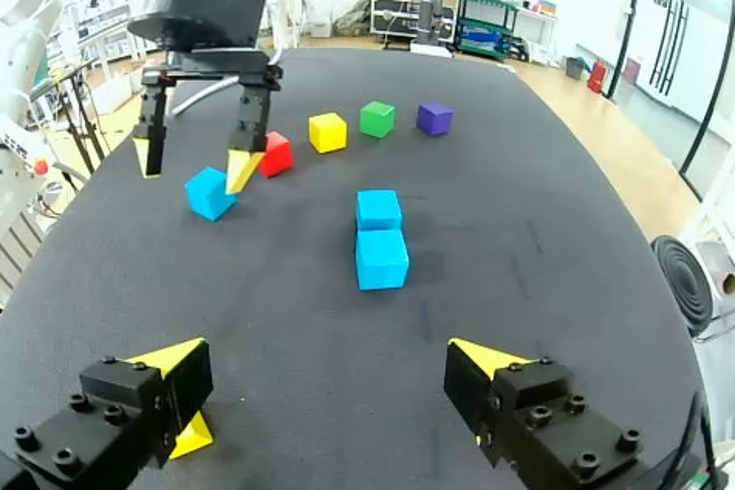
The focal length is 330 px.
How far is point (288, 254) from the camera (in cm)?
24.6
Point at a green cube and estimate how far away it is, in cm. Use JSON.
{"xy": [376, 113], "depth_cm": 34.8}
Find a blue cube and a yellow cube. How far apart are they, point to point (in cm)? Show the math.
Blue cube: pixel (382, 255), depth ≈ 20.8 cm
Yellow cube: pixel (327, 129), depth ≈ 32.4 cm
Gap in the image plane ≈ 12.6 cm
Depth gap = 32.4 − 20.8 = 11.6 cm
Distance = √(gap in the image plane² + depth gap²) = √(12.6² + 11.6²) = 17.1 cm
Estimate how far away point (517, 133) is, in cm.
39.2
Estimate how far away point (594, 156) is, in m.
1.835
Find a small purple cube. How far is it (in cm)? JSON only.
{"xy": [434, 121], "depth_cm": 35.8}
